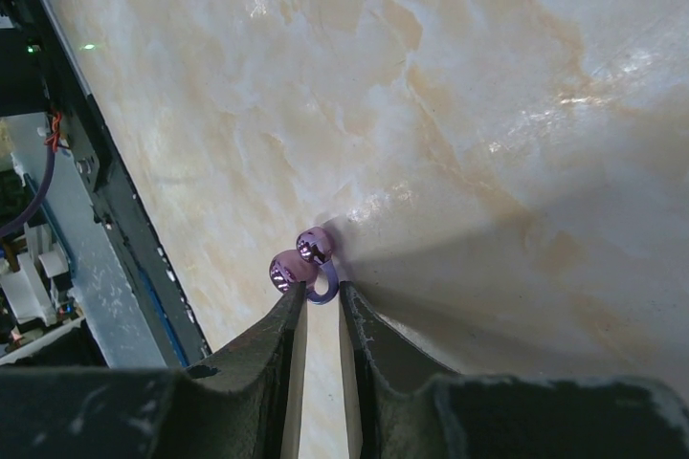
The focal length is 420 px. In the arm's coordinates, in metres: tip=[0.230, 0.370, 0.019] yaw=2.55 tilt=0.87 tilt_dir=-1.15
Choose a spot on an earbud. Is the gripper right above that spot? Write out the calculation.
Earbud: at (297, 263)
Spot straight below the gripper: (326, 288)
Error right in the image: about -0.009 m
Error up in the image: about 0.008 m
Image right, in the arm's axes = (cos(yaw), sin(yaw)) = (cos(2.55), sin(2.55)) = (-0.830, 0.558)
Image up, in the arm's axes = (-sin(yaw), cos(yaw)) = (-0.558, -0.830)
Move = error right * image right + error up * image up = -0.009 * (-0.830, 0.558) + 0.008 * (-0.558, -0.830) = (0.003, -0.012) m
New position = tip + move = (0.230, 0.370) + (0.003, -0.012) = (0.233, 0.358) m
Distance to move = sqrt(0.003^2 + (-0.012)^2) = 0.012 m
Lined up (within 0.02 m)? 0.012 < 0.02, so yes
